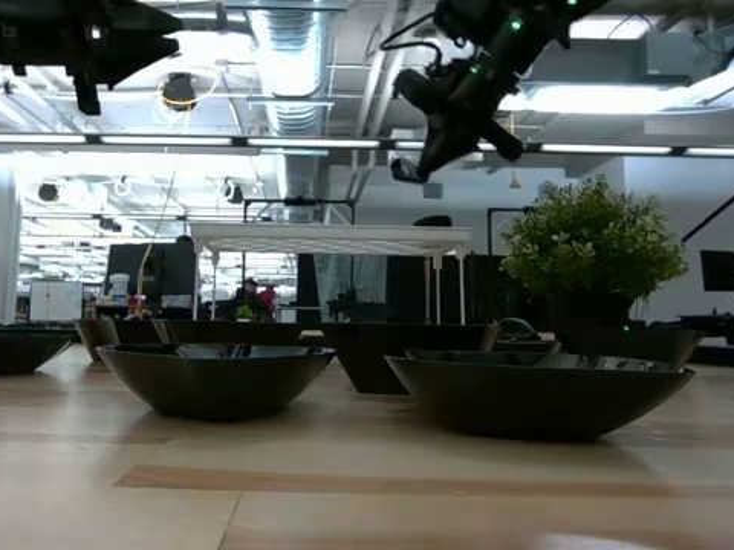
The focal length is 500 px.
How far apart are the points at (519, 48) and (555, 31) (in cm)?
3.6
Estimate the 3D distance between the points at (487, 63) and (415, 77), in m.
0.082
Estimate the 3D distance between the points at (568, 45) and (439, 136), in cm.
15.8
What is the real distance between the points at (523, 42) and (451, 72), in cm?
8.6
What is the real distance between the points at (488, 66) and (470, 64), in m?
0.030
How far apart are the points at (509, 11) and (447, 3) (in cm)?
7.4
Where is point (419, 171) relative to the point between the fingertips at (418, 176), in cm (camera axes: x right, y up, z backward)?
0.0, 0.4, 0.9
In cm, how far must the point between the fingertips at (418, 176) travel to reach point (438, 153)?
4.7
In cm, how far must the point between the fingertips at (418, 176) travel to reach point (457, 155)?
5.7
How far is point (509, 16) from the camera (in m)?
0.537
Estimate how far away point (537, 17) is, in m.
0.522
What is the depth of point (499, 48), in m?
0.543
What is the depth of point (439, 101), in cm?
54.7
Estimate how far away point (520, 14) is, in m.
0.529
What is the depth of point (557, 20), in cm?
51.8
